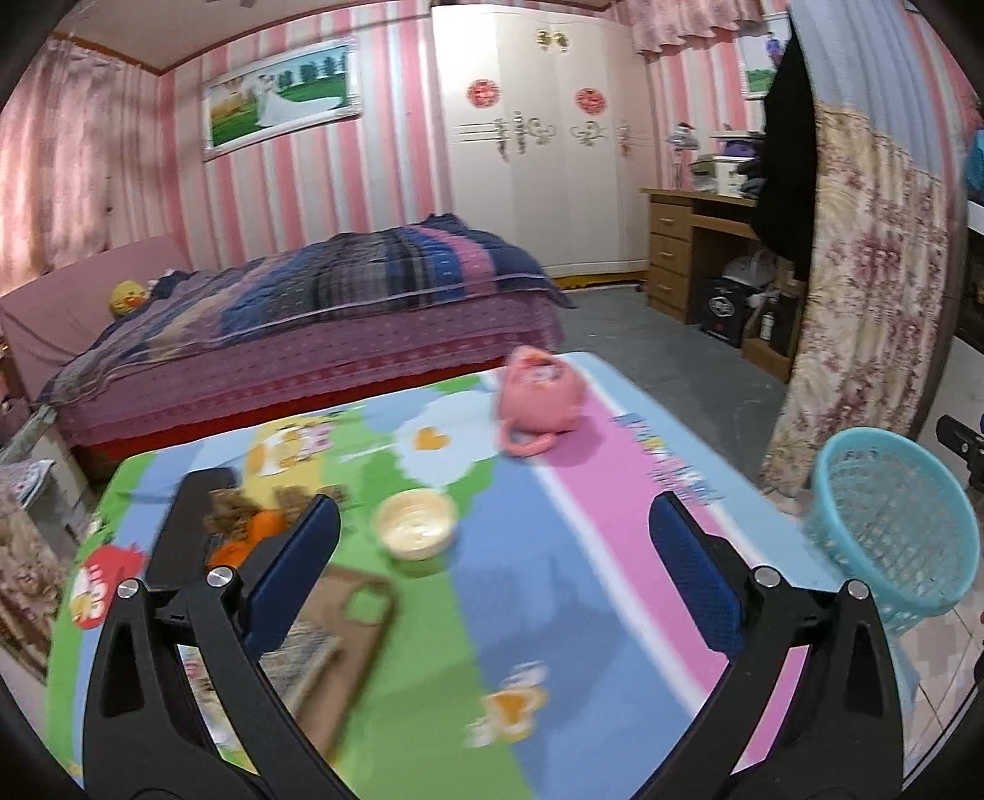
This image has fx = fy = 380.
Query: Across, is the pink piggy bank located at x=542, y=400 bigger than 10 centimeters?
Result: No
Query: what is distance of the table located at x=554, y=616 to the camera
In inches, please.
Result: 8.1 inches
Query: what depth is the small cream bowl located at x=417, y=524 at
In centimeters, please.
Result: 26.9 centimeters
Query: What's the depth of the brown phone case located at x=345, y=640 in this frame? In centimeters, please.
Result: 19.0 centimeters
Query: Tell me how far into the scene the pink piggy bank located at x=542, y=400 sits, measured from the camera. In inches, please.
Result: 13.0 inches
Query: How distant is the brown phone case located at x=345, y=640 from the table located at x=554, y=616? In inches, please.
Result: 5.3 inches
